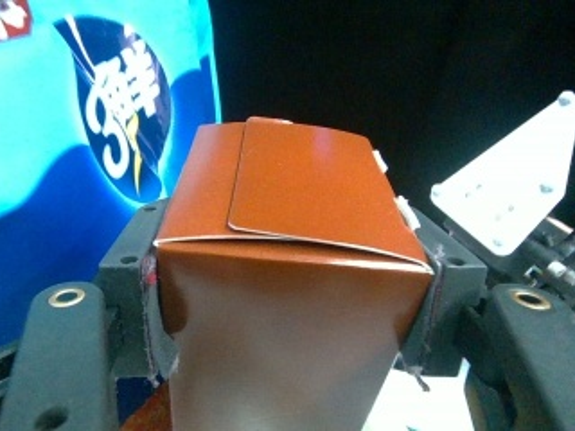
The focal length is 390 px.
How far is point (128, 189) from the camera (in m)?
0.123
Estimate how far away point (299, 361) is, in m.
0.085
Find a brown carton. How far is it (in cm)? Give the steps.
Position in the image: (293, 270)
Edges: (160, 275), (430, 275)
Size in pixels = 430 - 160 = 270 px
Physical size ≈ 5.0 cm
Distance from the camera = focal length · physical size / size in pixels = 390 · 5.0 / 270 = 7.2 cm
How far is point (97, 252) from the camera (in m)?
0.095
